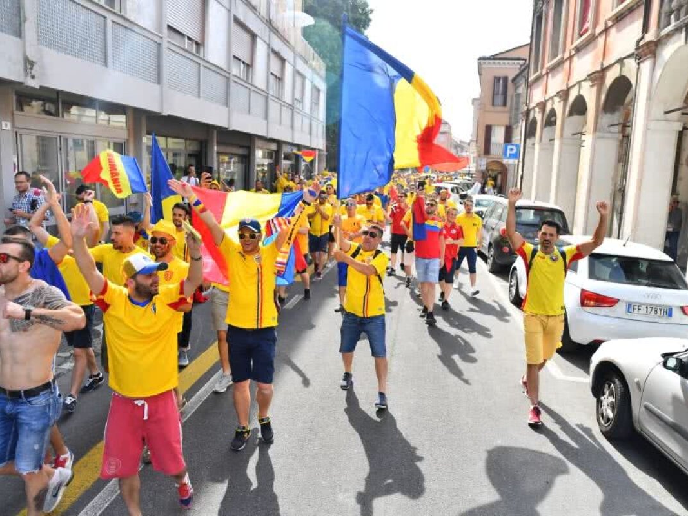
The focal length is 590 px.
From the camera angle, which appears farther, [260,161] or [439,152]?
[260,161]

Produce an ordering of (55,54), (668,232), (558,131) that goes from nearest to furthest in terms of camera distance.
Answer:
(55,54) → (668,232) → (558,131)

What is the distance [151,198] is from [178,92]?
25.7ft

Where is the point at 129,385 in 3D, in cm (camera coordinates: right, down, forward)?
(-130, 77, 356)

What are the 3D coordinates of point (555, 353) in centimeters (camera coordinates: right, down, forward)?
(280, 127, 777)

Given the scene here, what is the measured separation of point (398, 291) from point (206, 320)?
3929mm

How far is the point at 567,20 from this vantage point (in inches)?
813

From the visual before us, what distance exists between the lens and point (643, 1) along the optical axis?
13.4m

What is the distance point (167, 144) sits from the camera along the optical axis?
16.3 metres

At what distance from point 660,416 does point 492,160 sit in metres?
45.4

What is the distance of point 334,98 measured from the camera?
148 ft

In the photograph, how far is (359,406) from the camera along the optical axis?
567cm

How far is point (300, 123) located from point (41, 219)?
23914mm

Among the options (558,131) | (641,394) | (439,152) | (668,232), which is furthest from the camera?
(558,131)

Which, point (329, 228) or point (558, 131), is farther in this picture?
point (558, 131)

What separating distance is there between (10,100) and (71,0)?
1.89 metres

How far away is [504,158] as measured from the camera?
2331 centimetres

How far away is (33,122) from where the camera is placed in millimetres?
10206

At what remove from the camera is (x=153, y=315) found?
3575 millimetres

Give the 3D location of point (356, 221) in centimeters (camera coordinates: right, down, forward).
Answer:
(23, -66, 1062)

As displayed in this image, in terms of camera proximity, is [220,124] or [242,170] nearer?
[220,124]

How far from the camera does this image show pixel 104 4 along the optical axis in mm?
10495

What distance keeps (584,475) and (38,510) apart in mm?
3863
